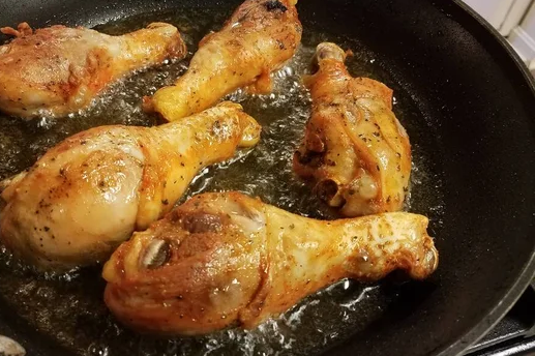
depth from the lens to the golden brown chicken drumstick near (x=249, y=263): 35.3 cm.
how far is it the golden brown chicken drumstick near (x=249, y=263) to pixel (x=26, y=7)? 21.3 cm.
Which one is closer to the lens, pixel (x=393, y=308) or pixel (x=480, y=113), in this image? Pixel (x=393, y=308).
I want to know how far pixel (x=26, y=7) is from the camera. 48.0 cm.
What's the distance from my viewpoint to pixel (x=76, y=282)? 38.8 cm.
